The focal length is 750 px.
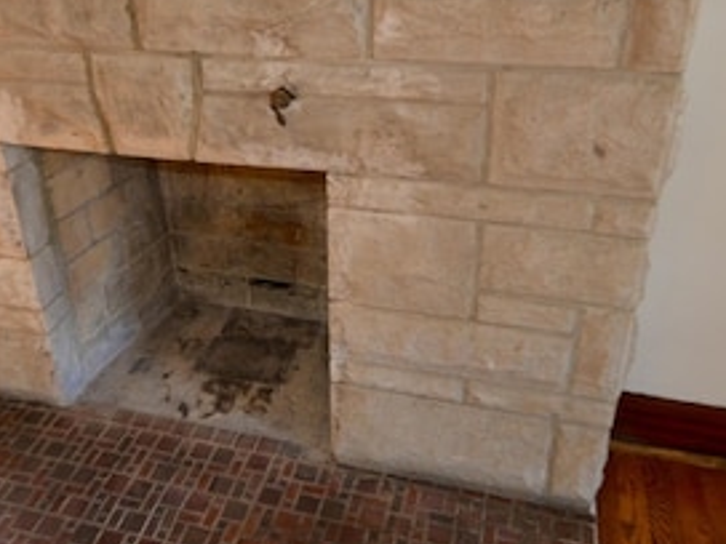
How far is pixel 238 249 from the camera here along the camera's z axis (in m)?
2.13

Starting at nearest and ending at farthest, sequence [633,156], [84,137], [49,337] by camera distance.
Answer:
[633,156] → [84,137] → [49,337]

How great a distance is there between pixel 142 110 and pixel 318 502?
895 millimetres

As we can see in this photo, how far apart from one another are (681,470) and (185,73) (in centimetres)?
141

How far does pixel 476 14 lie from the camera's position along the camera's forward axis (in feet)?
3.84

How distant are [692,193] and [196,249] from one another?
1.31m

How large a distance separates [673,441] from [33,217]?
1569 millimetres

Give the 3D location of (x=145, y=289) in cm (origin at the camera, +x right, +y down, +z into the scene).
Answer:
(-62, 4, 209)

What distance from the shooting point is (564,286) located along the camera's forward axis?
1379mm

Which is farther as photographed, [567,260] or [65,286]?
[65,286]

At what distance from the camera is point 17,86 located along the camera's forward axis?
1435 millimetres

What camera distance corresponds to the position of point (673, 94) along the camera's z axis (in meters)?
1.18

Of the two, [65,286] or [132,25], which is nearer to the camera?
[132,25]

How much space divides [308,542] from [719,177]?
109cm

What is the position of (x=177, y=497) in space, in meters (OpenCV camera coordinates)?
(-0.41, 0.48, 1.63)

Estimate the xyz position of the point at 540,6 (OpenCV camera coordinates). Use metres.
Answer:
(0.27, -0.41, 1.15)

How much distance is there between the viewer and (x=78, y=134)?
1.46m

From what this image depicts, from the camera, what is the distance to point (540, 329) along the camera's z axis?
4.70 ft

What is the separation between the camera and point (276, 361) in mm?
2019

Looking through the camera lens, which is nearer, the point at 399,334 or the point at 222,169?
the point at 399,334

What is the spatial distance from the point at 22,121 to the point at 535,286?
1.07m

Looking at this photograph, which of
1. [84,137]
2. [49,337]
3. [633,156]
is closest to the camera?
[633,156]

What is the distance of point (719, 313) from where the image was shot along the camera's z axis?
1664 mm
